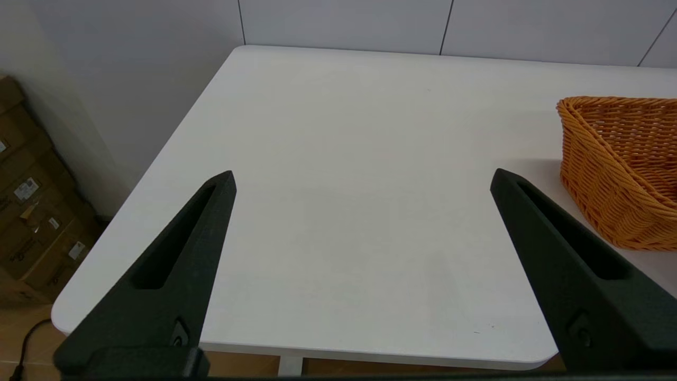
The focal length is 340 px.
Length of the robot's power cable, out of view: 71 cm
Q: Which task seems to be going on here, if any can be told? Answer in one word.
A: Unclear
Q: The bare table at pixel <343, 106> and the basket at pixel <608, 175>: which of them is farther from the lens? Reply in plain English.
A: Of the pair the bare table at pixel <343, 106> and the basket at pixel <608, 175>, the one farther out is the bare table.
Q: What is the depth value of the spot at pixel <260, 131> in cm? Reply in plain English.
A: The spot at pixel <260, 131> appears at a camera distance of 47.7 cm.
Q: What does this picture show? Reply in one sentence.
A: Two black gripper fingers are held over a mostly empty white table with an orange-brown wicker basket at the right edge and stacked cardboard boxes on the left.
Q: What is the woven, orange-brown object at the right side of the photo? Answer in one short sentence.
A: It is a wicker basket.
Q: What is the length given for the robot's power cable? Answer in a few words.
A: 71 cm
